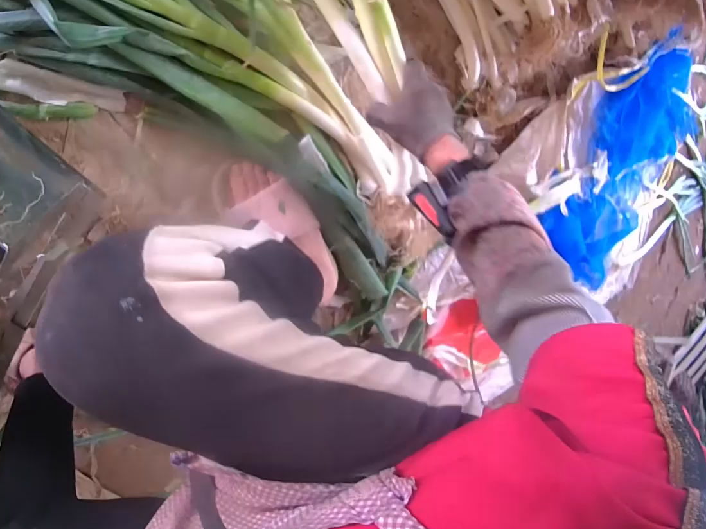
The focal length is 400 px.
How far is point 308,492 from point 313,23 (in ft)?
1.81

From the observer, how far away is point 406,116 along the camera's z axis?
416 millimetres

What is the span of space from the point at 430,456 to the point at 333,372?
92 mm

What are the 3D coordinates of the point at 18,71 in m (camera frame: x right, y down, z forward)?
(-0.451, -0.255, 0.342)

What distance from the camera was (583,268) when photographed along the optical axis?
838mm

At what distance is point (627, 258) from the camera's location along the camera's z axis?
96.3cm

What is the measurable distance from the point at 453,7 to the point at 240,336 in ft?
1.81

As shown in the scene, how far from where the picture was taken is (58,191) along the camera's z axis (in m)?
0.27

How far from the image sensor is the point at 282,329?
0.746ft

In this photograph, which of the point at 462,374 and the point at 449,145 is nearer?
the point at 449,145

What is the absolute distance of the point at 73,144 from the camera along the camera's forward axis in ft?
1.43

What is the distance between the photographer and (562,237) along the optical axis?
71.6cm

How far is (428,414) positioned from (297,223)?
321 millimetres

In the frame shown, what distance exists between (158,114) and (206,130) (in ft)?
0.24

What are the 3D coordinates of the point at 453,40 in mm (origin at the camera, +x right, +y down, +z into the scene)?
(174, -348, 544)

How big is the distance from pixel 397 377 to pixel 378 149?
34.2 cm

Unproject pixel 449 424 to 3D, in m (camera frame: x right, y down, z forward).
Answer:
(0.089, 0.142, 0.324)

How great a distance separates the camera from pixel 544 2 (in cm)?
42.4

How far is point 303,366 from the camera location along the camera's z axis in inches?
8.97
